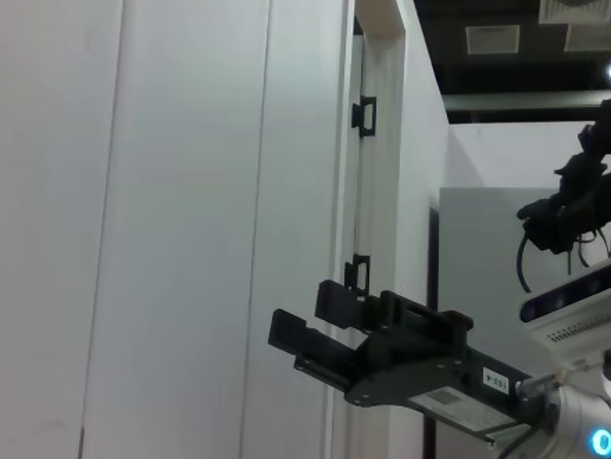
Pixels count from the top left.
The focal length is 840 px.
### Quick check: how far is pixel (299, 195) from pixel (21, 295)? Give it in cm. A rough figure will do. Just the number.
47

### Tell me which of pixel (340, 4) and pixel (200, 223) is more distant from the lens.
pixel (340, 4)

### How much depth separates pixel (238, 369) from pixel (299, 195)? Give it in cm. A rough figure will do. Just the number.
17

